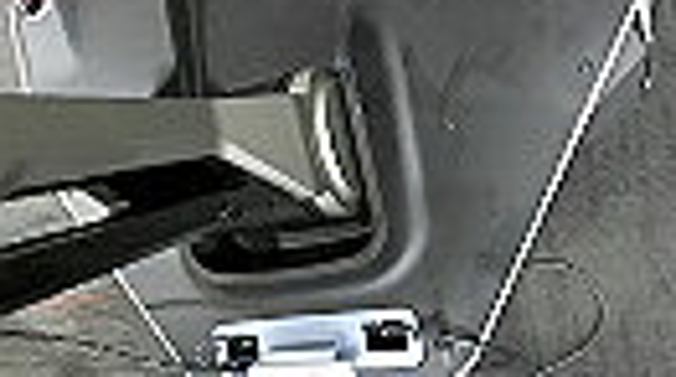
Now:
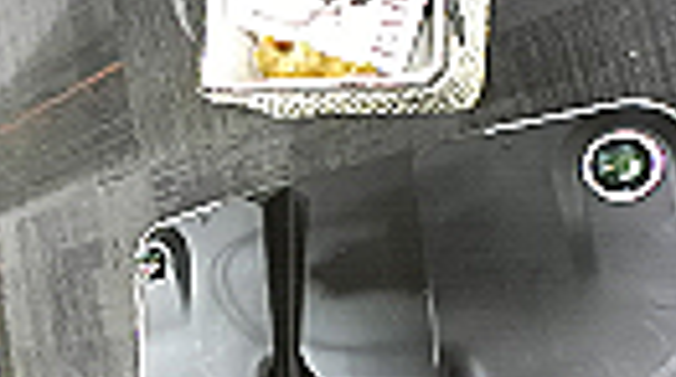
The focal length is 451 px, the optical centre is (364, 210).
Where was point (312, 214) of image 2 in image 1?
out of view
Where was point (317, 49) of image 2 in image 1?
out of view
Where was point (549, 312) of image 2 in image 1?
out of view
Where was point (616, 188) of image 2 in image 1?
out of view
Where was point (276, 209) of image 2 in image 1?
out of view
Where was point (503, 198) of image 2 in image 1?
out of view
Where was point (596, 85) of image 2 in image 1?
out of view
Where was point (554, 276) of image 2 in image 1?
out of view
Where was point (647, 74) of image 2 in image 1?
out of view
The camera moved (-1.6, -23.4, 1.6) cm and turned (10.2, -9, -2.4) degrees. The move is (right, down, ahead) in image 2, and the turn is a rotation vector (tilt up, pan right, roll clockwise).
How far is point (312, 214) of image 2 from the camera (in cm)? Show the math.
Same point in image 1: out of view, so can't triangulate
Estimated depth ≈ 54.6 cm
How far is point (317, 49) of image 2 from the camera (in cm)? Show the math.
Same point in image 1: out of view, so can't triangulate
Estimated depth ≈ 65.8 cm
